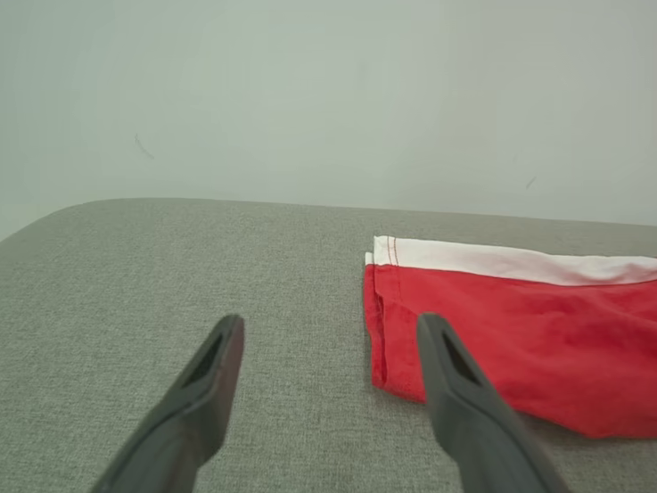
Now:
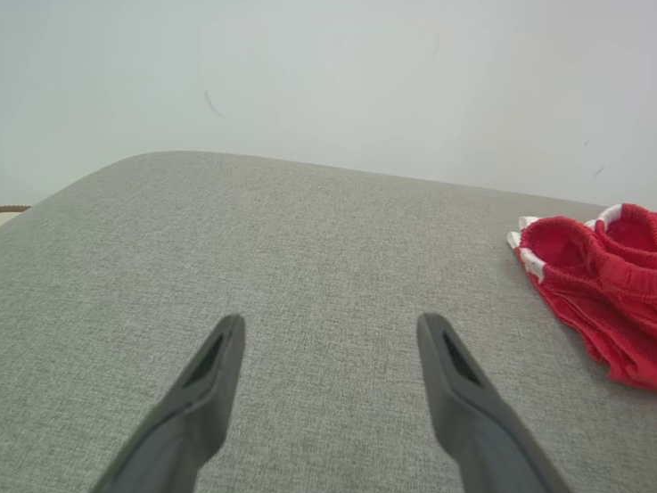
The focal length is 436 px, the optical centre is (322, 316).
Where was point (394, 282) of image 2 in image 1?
[327, 323]
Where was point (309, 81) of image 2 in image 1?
[238, 120]
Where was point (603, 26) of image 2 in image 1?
[513, 49]
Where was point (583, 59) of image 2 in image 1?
[499, 81]
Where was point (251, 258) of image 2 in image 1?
[180, 312]
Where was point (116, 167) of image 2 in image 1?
[41, 224]
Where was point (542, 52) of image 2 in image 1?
[460, 77]
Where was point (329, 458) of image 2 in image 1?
out of view
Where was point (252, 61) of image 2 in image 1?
[179, 105]
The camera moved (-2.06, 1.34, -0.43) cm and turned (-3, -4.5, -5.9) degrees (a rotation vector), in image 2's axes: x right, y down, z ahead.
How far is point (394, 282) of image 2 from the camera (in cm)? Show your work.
Same point in image 1: (327, 323)
Lens distortion: small
With the camera's turn undone = (327, 323) rotated by (3, 4.5, 5.9) degrees = (362, 302)
Disparity in x = 362 - 394 = -32 px
Pixels from centre = 362 - 322 = 40 px
Depth = (focal length * move right - pixels from centre * move ahead) / disparity = (436 * (-2.06) - 40 * (-0.43)) / (-32) = (-898.16 - (-17.2)) / (-32) = -880.96 / (-32) = 27.5 cm
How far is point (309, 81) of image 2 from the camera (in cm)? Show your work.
Same point in image 1: (238, 120)
Lens distortion: small
With the camera's turn undone = (238, 120) rotated by (3, 4.5, 5.9) degrees = (293, 88)
Disparity in x = 293 - 309 = -16 px
Pixels from centre = 293 - 322 = -29 px
Depth = (focal length * move right - pixels from centre * move ahead) / disparity = (436 * (-2.06) - (-29) * (-0.43)) / (-16) = (-898.16 - 12.47) / (-16) = -910.63 / (-16) = 56.9 cm
